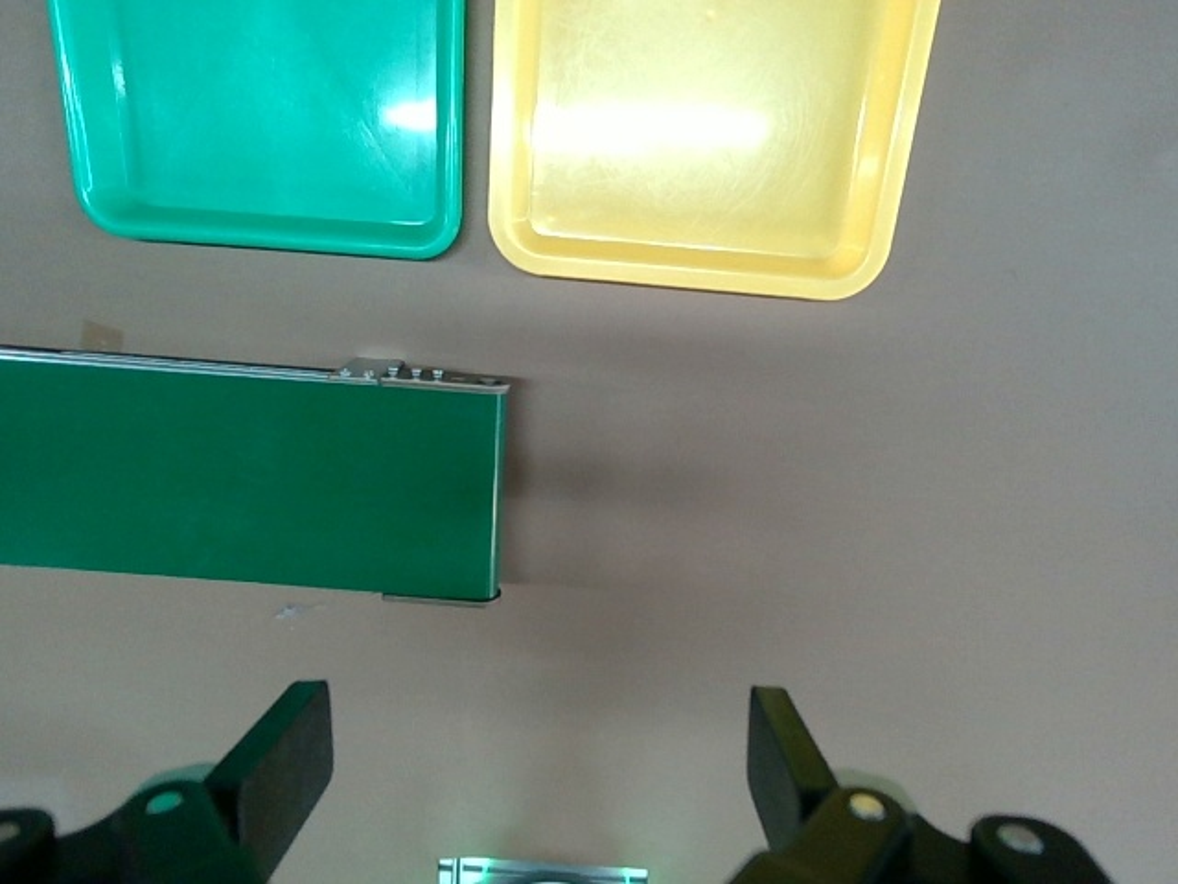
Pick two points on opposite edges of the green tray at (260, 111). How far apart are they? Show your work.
True size ≈ 25.5 cm
Opposite edges: (67, 130), (462, 130)
Size in pixels = 462 - 67 = 395 px
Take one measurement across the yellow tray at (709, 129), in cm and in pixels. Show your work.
True size ≈ 26.5 cm
Opposite edges: (490, 138), (909, 152)
Size in pixels = √((909 - 490)² + (152 - 138)²) = 419 px
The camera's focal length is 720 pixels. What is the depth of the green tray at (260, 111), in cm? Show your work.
Distance = focal length × true size / size in pixels = 720 × 25.5 / 395 = 46.5 cm
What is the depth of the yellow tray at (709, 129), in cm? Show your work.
Distance = focal length × true size / size in pixels = 720 × 26.5 / 419 = 45.5 cm
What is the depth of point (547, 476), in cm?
54.5
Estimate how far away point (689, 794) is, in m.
0.639
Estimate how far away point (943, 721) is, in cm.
61.1
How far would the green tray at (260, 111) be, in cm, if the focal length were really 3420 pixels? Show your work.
Distance = focal length × true size / size in pixels = 3420 × 25.5 / 395 = 220.8 cm
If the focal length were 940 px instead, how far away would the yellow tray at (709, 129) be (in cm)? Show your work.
Distance = focal length × true size / size in pixels = 940 × 26.5 / 419 = 59.5 cm
